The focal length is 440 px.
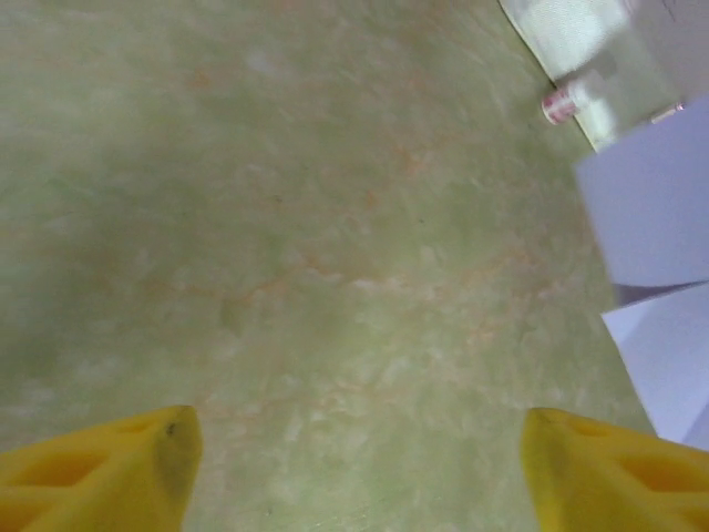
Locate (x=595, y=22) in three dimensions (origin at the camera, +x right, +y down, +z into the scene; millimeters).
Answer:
(224, -225, 400)

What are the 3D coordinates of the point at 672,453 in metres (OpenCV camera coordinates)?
(0.052, 0.031, 0.070)

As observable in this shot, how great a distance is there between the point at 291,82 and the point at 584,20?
308mm

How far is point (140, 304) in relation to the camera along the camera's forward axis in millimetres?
199

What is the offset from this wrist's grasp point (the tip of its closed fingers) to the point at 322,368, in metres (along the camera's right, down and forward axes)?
(-0.018, 0.027, 0.144)

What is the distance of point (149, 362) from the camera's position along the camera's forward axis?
0.640ft

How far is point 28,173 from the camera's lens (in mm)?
188

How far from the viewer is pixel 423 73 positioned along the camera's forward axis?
34.8cm

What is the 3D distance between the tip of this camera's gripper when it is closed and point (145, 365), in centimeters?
13.8

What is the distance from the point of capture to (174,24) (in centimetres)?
24.2

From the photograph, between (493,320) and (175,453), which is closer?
(175,453)

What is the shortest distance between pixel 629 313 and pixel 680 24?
358 millimetres

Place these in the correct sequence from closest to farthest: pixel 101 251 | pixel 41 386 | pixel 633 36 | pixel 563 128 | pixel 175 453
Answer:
pixel 175 453 → pixel 41 386 → pixel 101 251 → pixel 633 36 → pixel 563 128

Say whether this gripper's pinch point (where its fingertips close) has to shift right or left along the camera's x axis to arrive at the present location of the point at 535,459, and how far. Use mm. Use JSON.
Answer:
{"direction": "right", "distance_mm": 36}

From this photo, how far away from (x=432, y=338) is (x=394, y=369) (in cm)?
3.8

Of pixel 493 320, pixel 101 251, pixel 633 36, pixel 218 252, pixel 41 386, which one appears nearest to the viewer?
pixel 41 386

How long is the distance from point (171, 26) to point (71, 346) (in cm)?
17.9

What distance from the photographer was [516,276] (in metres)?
0.35

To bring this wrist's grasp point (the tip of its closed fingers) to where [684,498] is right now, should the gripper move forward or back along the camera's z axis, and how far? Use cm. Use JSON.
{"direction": "back", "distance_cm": 3.6}

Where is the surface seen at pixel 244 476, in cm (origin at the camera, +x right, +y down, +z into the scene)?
(-5.2, 9.9, 20.5)

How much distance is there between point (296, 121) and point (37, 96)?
5.20 inches

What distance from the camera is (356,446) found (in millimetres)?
239

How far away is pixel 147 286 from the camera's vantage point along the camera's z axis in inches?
7.97

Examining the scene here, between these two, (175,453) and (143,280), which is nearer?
(175,453)

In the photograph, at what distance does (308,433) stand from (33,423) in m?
0.12

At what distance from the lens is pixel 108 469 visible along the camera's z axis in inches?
2.57

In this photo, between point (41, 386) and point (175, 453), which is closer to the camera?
point (175, 453)
